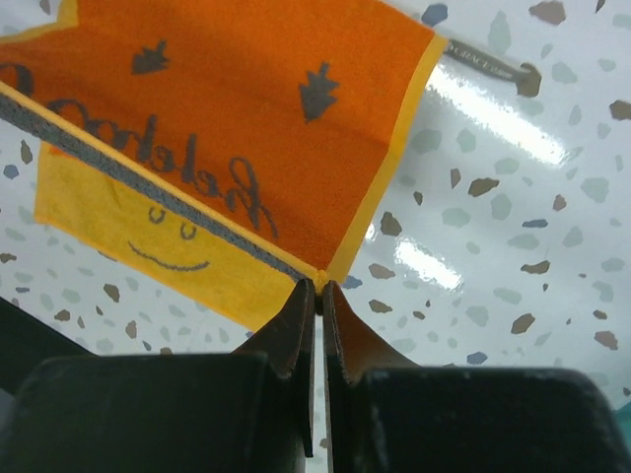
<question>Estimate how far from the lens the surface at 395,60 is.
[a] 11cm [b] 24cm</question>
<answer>b</answer>
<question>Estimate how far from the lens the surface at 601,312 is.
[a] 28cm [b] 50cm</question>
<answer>a</answer>
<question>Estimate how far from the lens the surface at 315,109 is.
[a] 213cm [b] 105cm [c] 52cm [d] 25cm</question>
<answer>d</answer>
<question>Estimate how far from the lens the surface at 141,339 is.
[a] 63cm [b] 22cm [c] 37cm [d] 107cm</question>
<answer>c</answer>
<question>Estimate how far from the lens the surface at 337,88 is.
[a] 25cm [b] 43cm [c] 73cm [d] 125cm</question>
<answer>a</answer>
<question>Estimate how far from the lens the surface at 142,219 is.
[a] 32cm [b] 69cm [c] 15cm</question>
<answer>a</answer>
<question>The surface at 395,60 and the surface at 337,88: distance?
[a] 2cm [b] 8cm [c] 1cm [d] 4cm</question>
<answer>d</answer>
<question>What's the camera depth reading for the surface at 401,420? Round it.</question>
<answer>3cm</answer>
